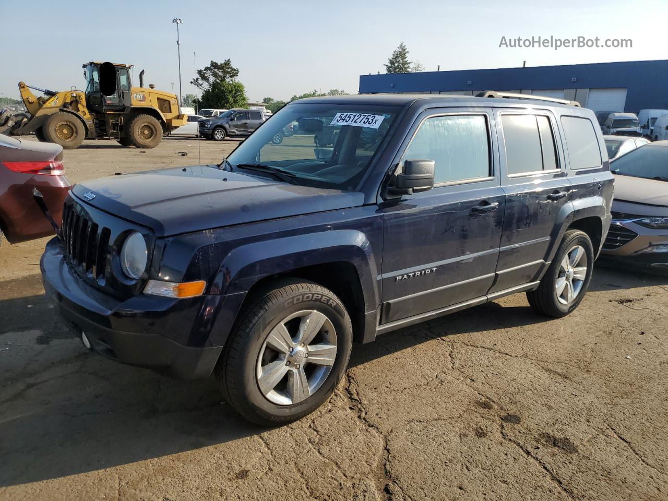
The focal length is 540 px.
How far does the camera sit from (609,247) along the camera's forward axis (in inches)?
261

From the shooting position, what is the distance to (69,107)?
19969 mm

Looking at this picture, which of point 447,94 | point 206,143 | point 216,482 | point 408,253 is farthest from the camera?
point 206,143

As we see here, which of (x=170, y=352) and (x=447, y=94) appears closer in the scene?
(x=170, y=352)

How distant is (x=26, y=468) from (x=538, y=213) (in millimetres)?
3884

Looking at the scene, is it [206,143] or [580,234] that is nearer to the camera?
[580,234]

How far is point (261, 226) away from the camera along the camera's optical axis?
2877 mm

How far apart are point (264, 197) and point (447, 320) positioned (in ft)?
8.38

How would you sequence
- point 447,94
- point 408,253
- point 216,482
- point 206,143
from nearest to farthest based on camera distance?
1. point 216,482
2. point 408,253
3. point 447,94
4. point 206,143

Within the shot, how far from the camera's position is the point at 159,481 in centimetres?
268

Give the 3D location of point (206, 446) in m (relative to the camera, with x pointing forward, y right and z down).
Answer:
(2.97, -0.70, 1.08)

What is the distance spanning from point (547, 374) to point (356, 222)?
1974mm

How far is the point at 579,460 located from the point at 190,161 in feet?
47.8

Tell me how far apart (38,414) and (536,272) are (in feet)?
12.6

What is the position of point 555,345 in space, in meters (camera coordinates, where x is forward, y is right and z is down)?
(4.51, 1.86, 0.80)

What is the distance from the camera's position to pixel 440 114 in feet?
12.3

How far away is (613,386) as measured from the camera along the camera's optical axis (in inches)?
152

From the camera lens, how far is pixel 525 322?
500cm

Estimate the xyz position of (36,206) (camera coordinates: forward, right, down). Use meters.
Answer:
(5.19, -2.87, -0.43)

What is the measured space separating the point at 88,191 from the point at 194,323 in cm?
133

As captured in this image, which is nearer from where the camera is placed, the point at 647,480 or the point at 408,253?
the point at 647,480

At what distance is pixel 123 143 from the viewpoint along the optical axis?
21172 millimetres

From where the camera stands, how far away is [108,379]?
3.59 metres
